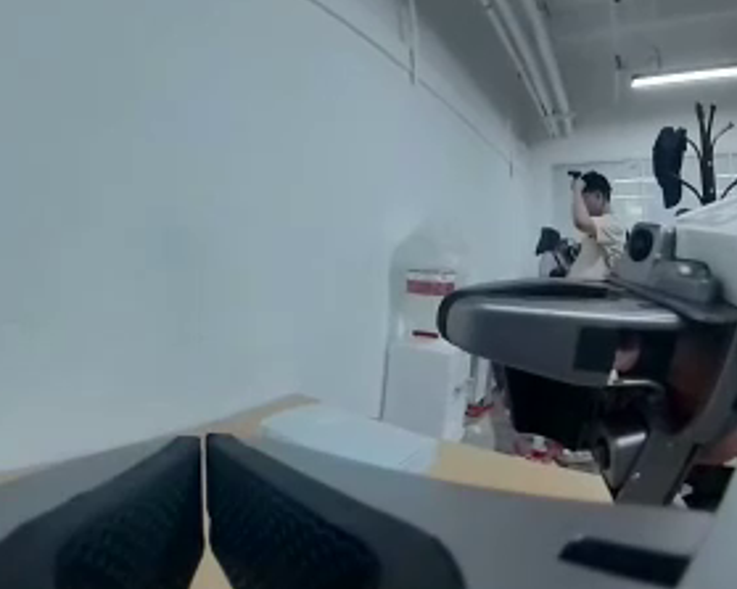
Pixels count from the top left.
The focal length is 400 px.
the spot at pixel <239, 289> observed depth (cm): 102.6
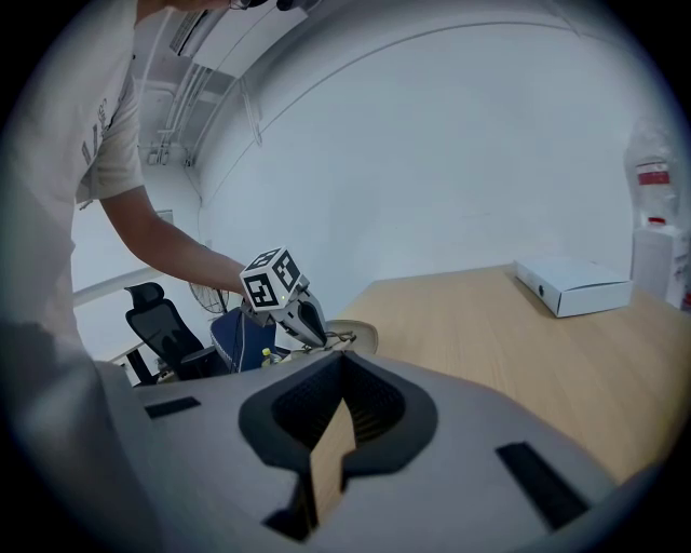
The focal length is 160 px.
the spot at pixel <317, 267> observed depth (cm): 107.6
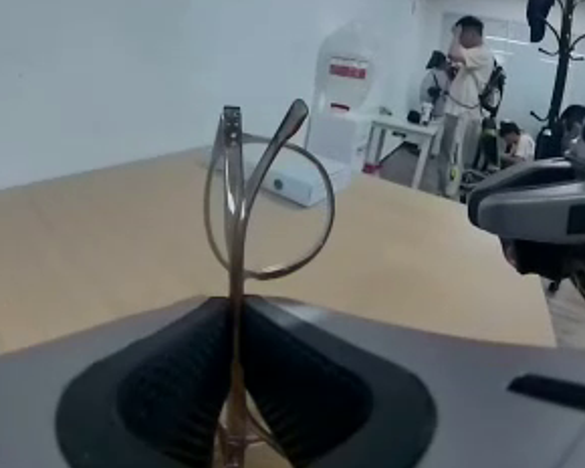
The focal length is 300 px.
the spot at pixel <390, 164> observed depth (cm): 372.4
